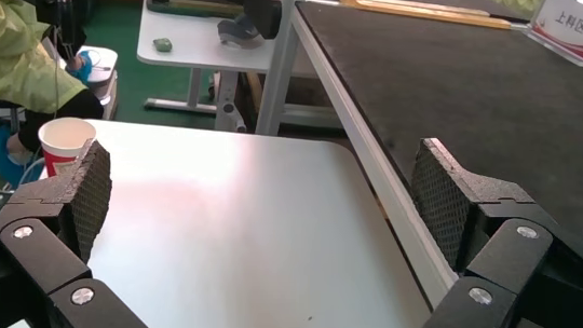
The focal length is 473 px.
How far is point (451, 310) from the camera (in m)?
0.07
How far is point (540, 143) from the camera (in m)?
0.58
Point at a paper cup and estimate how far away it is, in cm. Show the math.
Position in the image: (65, 143)
Endpoints: (44, 156), (84, 120)
Apparent span = √((84 - 44)² + (156 - 120)²) = 54 px
Actual span ≈ 8.2 cm
Depth = focal length × actual span / apparent span = 473 × 8.2 / 54 = 71.8 cm
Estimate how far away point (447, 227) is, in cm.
12.6
